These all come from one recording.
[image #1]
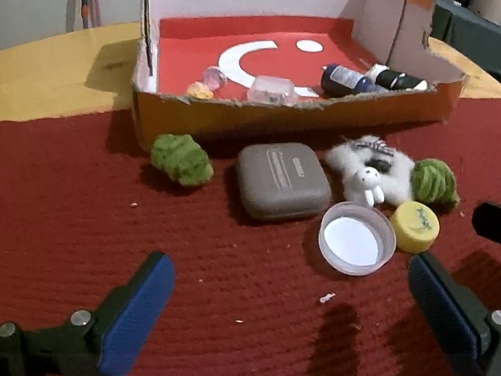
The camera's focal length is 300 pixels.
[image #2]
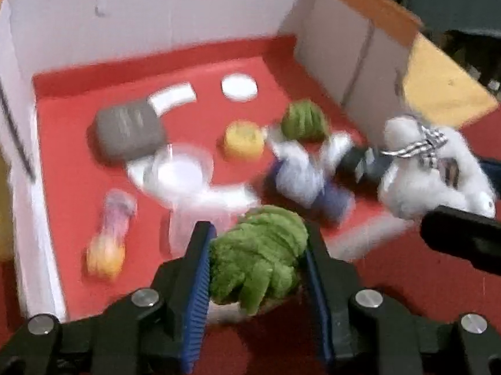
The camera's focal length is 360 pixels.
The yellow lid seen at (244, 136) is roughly 32 mm across.
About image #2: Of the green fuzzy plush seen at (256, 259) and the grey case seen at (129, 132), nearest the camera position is the green fuzzy plush.
